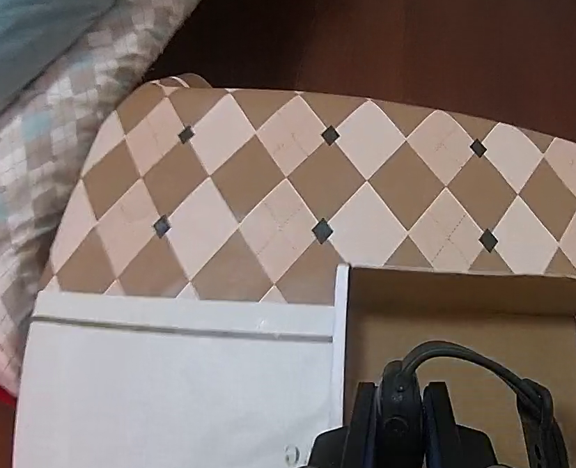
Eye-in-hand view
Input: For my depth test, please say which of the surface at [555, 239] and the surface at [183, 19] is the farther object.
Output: the surface at [183, 19]
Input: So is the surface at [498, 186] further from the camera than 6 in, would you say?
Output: yes
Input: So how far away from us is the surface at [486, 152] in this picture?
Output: roughly 12.5 in
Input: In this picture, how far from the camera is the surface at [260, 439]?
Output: roughly 9.6 in
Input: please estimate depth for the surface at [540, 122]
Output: roughly 34.6 in
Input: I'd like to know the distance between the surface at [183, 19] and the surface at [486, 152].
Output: roughly 16.7 in
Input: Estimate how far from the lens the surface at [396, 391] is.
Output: roughly 3.9 in
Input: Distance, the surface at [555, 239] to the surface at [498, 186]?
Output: roughly 2.4 in
